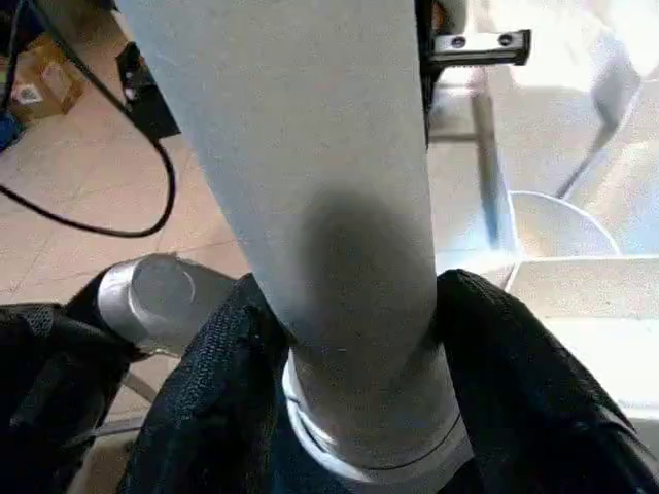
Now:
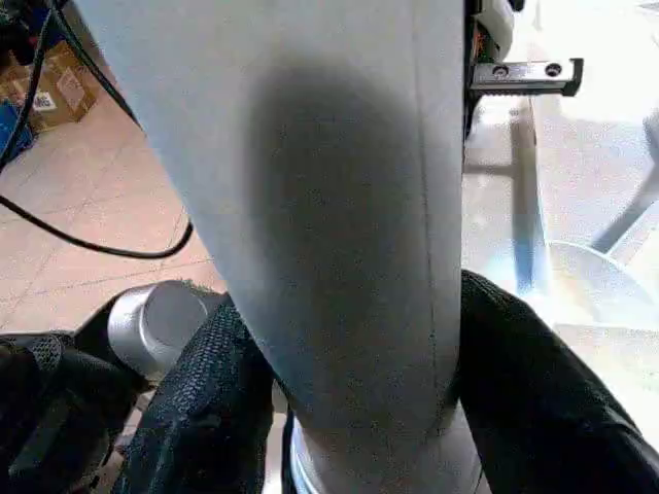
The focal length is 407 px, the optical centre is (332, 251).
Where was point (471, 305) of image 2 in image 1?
on the gripper
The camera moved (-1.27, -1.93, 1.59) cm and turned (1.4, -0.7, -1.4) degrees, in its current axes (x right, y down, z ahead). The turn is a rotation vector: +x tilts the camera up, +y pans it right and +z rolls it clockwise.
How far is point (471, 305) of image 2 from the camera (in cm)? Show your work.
Same point in image 1: it moves with the camera, so can't triangulate
Depth by eye ≈ 8.3 cm
